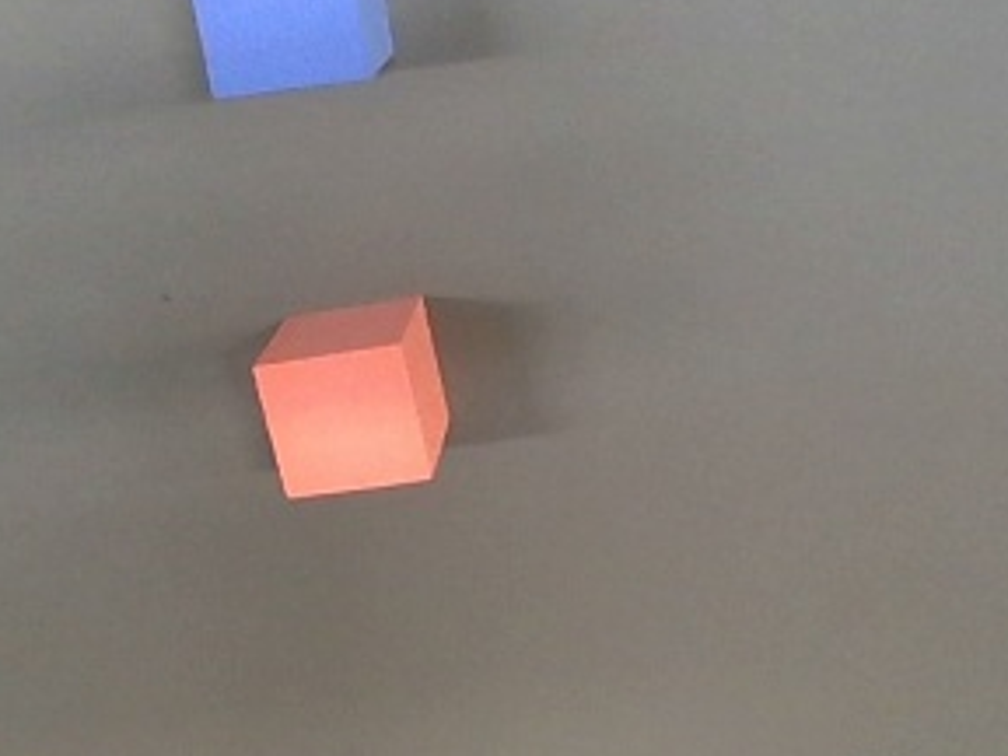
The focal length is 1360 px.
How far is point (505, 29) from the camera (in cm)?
54.7
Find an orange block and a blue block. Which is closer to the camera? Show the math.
Orange block: at (344, 379), depth ~ 53.9 cm
Blue block: at (292, 5), depth ~ 48.8 cm
Depths: 48.8 < 53.9
Closer to the camera: blue block
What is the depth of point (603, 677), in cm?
64.7
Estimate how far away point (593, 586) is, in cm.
63.1
